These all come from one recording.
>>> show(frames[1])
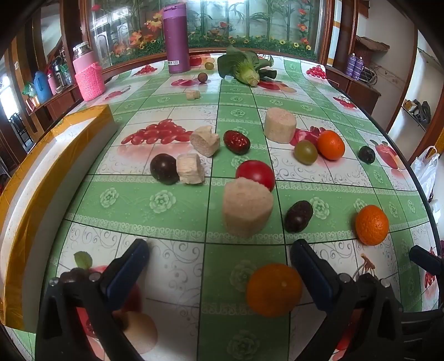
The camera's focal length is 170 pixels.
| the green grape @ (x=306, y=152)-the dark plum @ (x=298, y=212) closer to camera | the dark plum |
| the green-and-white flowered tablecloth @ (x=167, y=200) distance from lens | 13.6 cm |
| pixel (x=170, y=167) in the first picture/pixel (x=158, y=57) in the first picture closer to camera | pixel (x=170, y=167) in the first picture |
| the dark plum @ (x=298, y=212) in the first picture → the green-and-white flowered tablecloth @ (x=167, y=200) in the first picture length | 10.3 cm |
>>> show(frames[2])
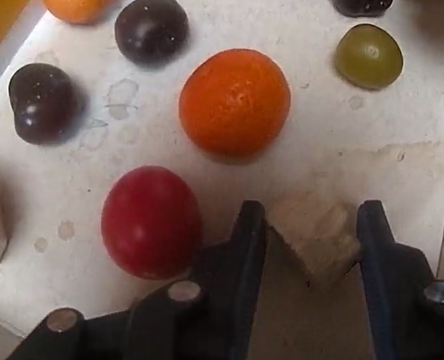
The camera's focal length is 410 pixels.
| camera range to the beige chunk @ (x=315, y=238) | 10.5 cm |
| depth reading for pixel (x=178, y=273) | 11.8 cm |
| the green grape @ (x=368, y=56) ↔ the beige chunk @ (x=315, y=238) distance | 7.3 cm |
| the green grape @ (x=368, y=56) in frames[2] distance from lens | 13.6 cm |
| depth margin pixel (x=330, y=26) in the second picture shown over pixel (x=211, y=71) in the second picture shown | 4.0 cm |
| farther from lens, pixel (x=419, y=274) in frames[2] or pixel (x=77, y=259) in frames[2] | pixel (x=77, y=259) in frames[2] |
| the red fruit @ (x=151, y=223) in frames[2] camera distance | 10.8 cm |
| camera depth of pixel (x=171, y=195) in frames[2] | 11.3 cm |
